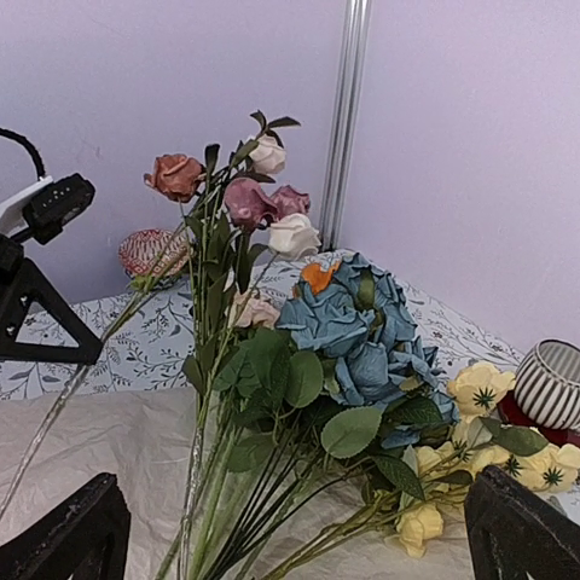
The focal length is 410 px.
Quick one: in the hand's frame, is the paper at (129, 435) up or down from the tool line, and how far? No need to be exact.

Go 7 in down.

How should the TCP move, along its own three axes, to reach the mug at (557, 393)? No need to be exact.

You'd move 11 in right, 6 in down and 8 in forward.

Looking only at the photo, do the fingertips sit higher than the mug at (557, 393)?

No.

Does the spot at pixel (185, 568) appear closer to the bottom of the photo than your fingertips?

Yes.

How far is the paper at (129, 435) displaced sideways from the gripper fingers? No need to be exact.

Should be 6 in left.

